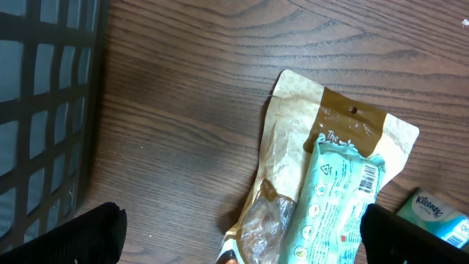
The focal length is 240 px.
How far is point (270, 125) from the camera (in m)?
0.217
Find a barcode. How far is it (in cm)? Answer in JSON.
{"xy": [368, 179], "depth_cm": 21.3}
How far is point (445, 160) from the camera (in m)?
0.247
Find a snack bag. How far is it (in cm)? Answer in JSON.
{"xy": [313, 114], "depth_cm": 21.4}
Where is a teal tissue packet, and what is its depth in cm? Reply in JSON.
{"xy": [344, 176], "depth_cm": 20.5}
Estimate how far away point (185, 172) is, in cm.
24.6
